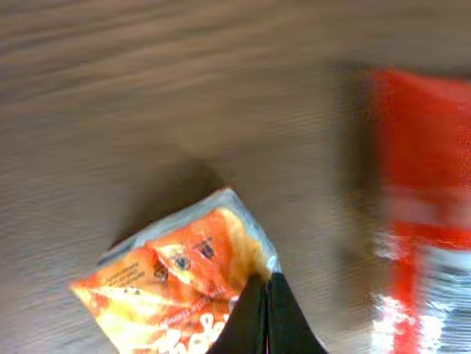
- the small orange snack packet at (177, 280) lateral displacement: left by 28 mm
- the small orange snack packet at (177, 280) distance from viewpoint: 98 mm
